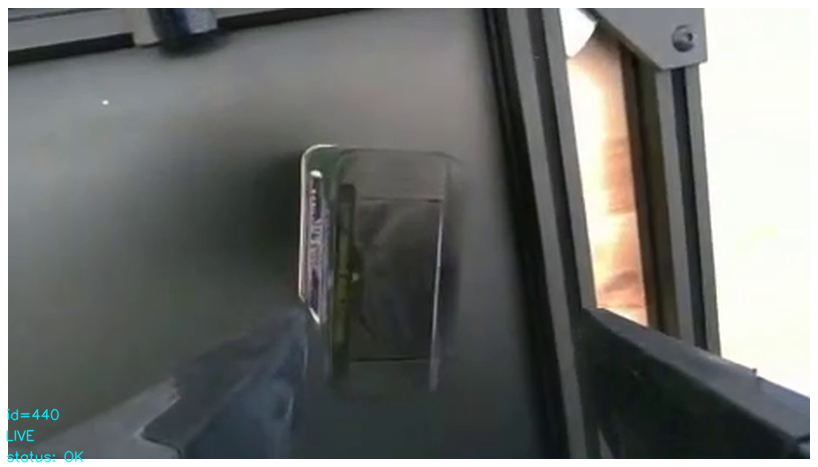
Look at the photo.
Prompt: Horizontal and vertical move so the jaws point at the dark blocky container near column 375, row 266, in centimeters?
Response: left 1.5, up 0.5

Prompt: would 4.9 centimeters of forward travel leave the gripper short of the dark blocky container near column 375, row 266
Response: no

